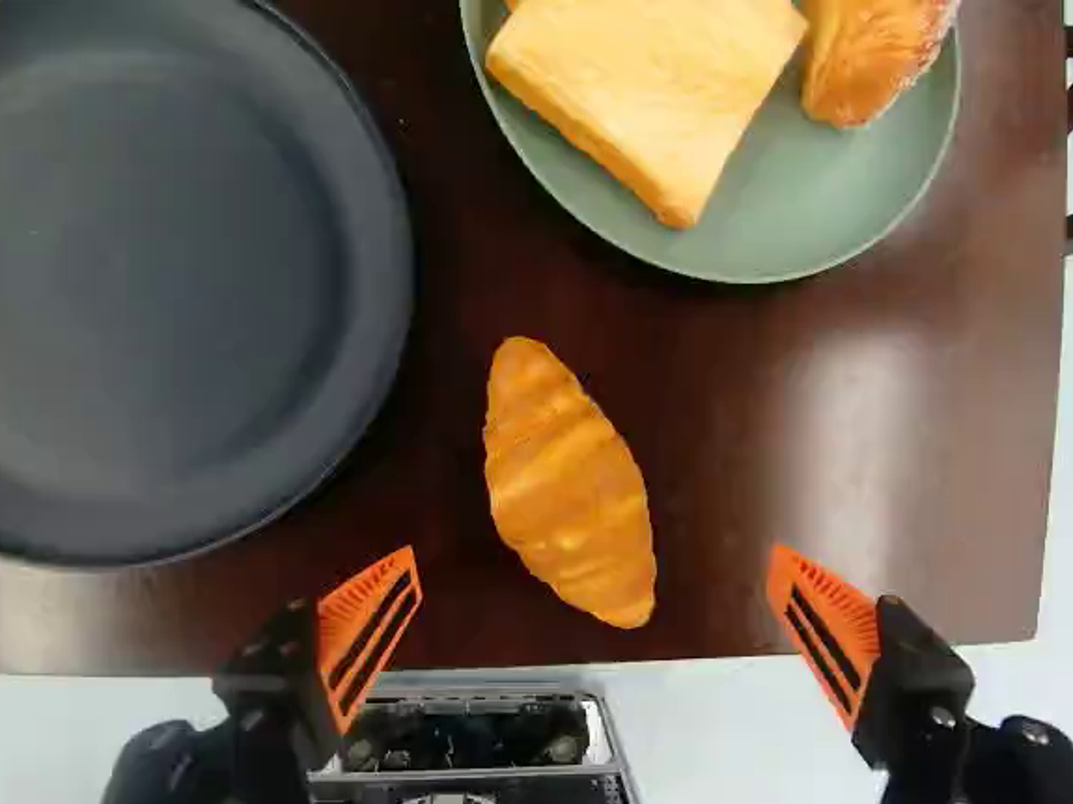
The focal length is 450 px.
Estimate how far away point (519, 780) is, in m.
0.676
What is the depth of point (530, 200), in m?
0.215
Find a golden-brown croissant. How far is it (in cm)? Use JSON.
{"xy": [568, 485], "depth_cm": 18.0}
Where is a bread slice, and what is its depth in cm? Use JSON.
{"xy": [650, 83], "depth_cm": 19.2}
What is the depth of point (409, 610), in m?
0.176
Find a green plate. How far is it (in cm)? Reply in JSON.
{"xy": [782, 234], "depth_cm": 22.8}
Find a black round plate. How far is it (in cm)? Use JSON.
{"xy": [165, 280], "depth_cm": 18.7}
